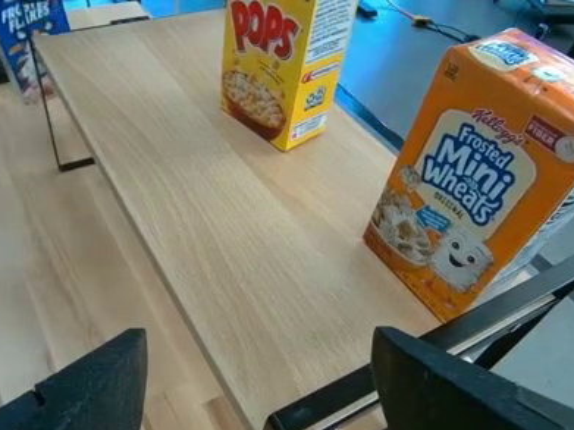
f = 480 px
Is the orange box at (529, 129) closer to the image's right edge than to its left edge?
yes

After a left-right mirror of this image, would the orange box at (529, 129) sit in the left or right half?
left

